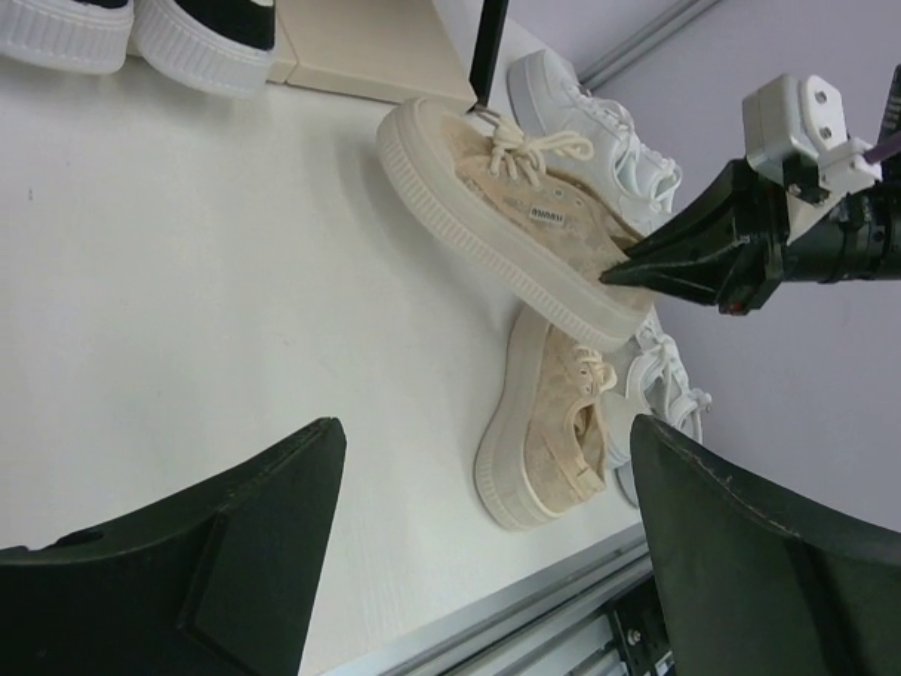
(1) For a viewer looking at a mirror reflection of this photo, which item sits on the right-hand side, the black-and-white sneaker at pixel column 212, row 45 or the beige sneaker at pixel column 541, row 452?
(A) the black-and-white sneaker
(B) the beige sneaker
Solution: (A)
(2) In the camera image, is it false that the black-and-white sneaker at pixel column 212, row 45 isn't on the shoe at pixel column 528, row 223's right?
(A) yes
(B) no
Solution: (B)
